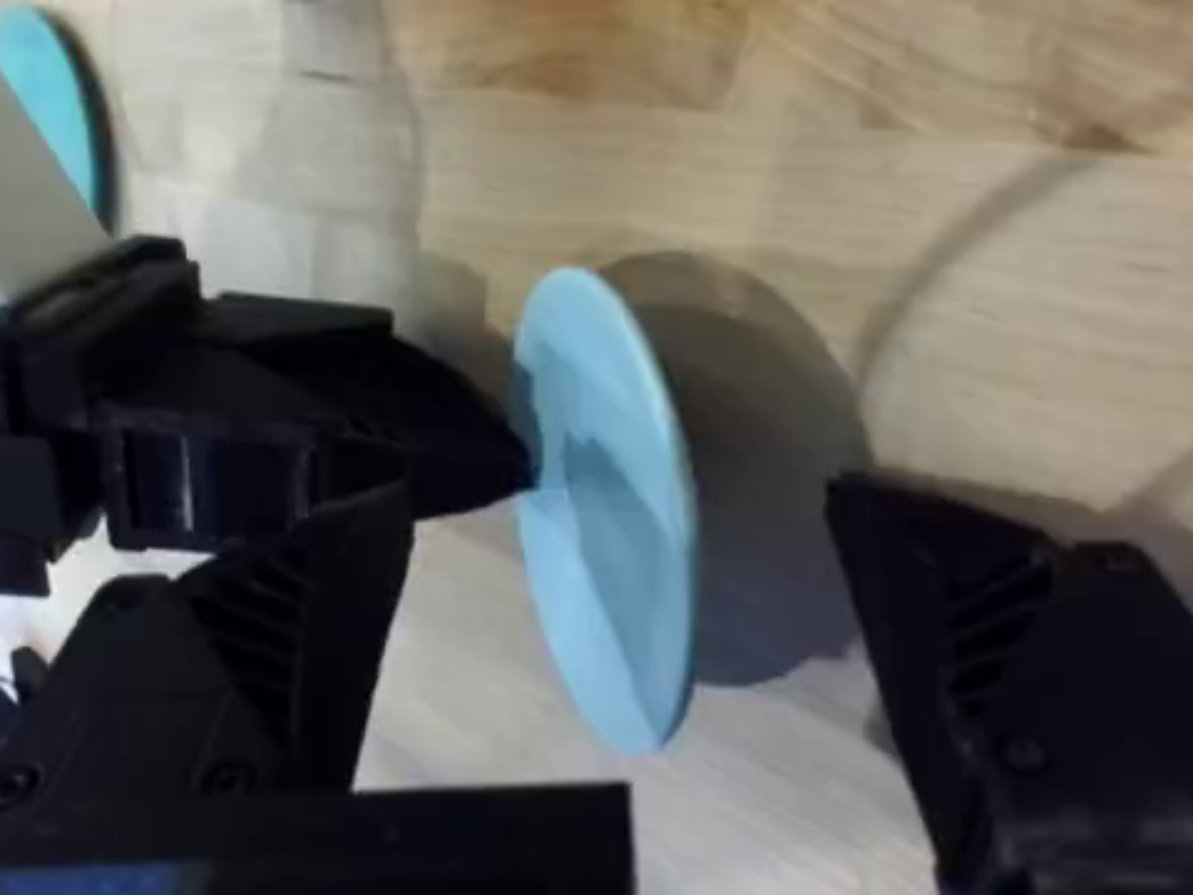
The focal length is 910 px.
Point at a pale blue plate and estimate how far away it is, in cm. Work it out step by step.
Pixel: (607, 513)
Edges: (601, 281), (613, 743)
Size in pixels = √((613 − 601)² + (743 − 281)²) = 462 px
Actual size ≈ 10.6 cm
Depth = focal length × actual size ÷ size in pixels = 910 × 10.6 ÷ 462 = 20.9 cm
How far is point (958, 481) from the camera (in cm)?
18.7
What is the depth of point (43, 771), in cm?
11.2
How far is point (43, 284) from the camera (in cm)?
21.7
